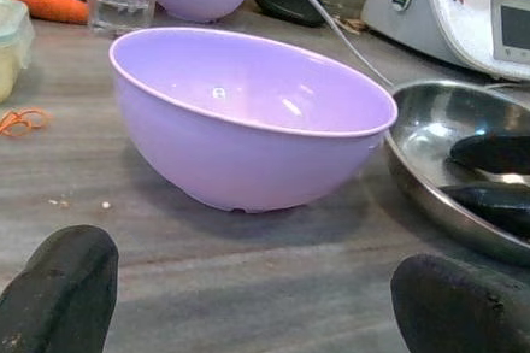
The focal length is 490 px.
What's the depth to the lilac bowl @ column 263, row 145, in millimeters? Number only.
194
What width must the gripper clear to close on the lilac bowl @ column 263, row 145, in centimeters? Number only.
11.8
